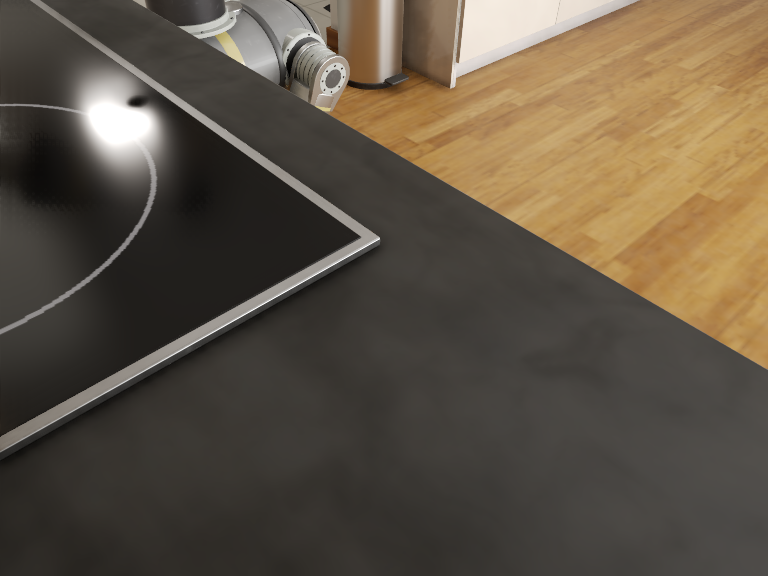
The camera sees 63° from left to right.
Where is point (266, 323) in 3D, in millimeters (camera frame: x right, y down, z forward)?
(-45, 14, 241)

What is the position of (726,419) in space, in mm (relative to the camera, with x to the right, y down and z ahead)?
(116, 45, 213)

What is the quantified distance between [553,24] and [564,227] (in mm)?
1267

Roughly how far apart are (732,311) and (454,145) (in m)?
0.99

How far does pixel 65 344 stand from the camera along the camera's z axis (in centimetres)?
22.5

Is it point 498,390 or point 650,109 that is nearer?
point 498,390

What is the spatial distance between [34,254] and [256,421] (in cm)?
12.9

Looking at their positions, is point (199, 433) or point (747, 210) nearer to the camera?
point (199, 433)

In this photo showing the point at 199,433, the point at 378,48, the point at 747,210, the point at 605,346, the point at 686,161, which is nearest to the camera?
the point at 199,433

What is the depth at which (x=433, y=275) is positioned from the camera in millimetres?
263

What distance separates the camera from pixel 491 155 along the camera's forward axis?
2.06 meters

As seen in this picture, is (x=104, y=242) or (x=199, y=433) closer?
(x=199, y=433)

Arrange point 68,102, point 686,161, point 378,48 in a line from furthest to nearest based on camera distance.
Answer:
point 378,48, point 686,161, point 68,102

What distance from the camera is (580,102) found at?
2.35 m

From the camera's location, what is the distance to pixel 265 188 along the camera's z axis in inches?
11.75

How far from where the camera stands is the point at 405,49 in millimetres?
2493

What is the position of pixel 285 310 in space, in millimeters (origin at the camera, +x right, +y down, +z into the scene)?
(-39, 9, 247)

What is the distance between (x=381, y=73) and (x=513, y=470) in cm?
232.5

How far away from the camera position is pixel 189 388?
218mm

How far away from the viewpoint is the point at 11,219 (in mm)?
278

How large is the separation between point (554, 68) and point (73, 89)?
2.49 metres

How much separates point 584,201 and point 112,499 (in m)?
1.86

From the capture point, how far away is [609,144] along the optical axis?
6.982ft
